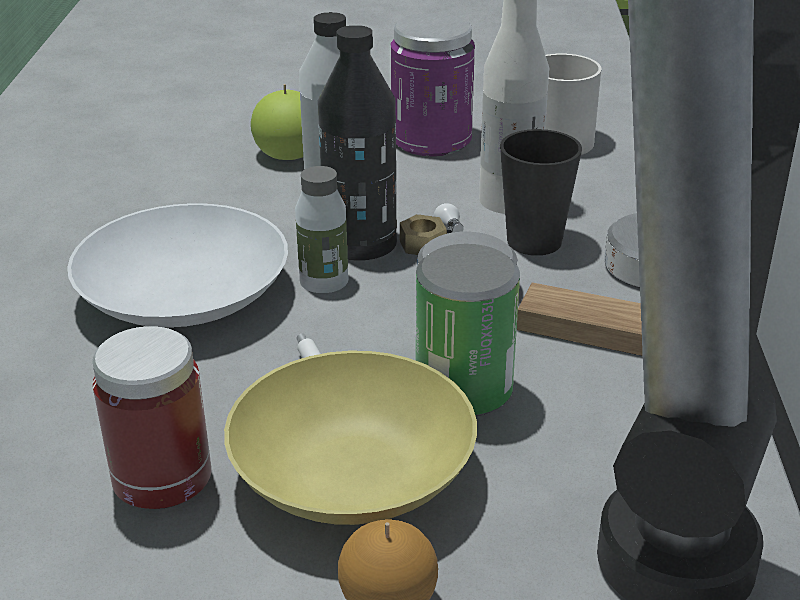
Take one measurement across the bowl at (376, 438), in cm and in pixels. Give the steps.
True size ≈ 16.7 cm
Opposite edges: (224, 438), (475, 438)
Size in pixels = 475 − 224 = 251 px
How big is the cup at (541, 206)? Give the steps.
True size ≈ 11.3 cm
Opposite edges: (541, 129), (541, 254)
Size in pixels = 254 − 129 = 125 px
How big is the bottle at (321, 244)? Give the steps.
True size ≈ 11.0 cm
Opposite edges: (318, 166), (324, 292)
Size in pixels = √((324 − 318)² + (292 − 166)²) = 126 px
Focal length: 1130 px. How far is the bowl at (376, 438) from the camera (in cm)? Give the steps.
Depth = focal length × true size / size in pixels = 1130 × 16.7 / 251 = 75.2 cm
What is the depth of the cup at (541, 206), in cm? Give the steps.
Depth = focal length × true size / size in pixels = 1130 × 11.3 / 125 = 102.2 cm
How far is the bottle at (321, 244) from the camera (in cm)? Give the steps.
Depth = focal length × true size / size in pixels = 1130 × 11.0 / 126 = 98.7 cm
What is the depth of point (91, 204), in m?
1.116
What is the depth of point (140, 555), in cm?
72.5
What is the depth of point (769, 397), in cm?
66.4
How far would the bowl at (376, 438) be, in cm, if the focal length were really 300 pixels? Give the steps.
Depth = focal length × true size / size in pixels = 300 × 16.7 / 251 = 20.0 cm
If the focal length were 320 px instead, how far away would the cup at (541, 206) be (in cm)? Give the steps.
Depth = focal length × true size / size in pixels = 320 × 11.3 / 125 = 28.9 cm
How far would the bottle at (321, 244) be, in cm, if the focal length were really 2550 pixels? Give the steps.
Depth = focal length × true size / size in pixels = 2550 × 11.0 / 126 = 222.6 cm
